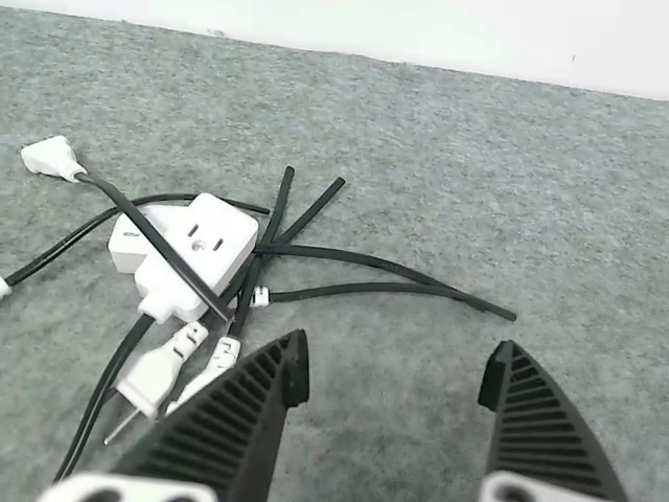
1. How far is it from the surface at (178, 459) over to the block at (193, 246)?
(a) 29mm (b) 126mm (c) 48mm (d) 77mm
b
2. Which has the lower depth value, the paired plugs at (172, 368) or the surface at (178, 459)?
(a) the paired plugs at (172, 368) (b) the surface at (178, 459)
b
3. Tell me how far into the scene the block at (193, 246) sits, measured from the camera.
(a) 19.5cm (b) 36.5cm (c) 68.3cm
a
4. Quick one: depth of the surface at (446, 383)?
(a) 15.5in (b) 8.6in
b
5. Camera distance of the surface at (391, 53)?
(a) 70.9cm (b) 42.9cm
b
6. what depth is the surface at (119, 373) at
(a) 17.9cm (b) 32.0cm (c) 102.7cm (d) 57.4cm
a
